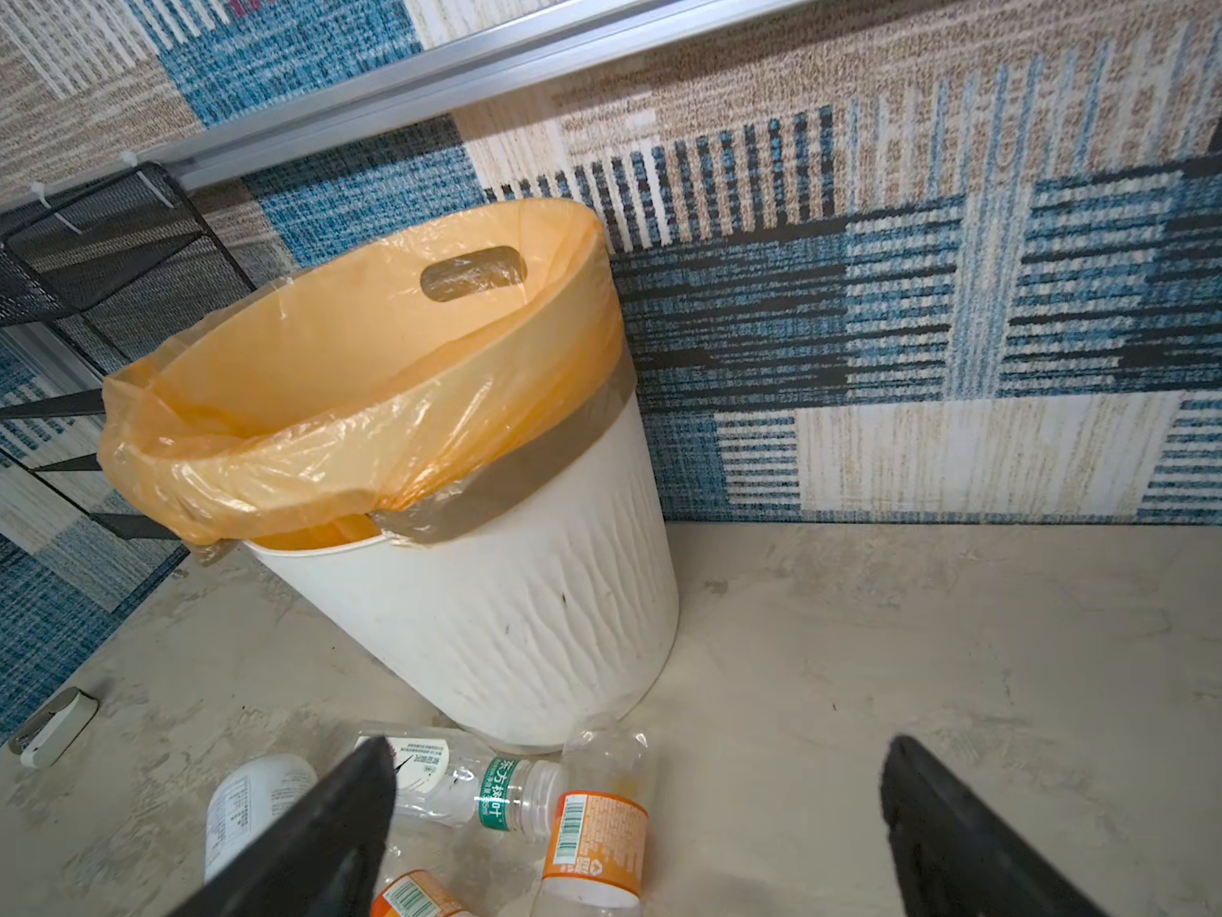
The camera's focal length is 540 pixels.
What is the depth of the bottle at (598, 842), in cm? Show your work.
Actual span: about 5.3 cm
Edges: (553, 833), (643, 852)
Span in pixels = sqrt((643 - 553)^2 + (852 - 833)^2) = 92 px
Depth = focal length * actual span / span in pixels = 540 * 5.3 / 92 = 31.1 cm
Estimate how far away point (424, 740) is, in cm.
36.9
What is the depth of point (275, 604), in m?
0.61
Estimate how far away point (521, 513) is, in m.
0.26
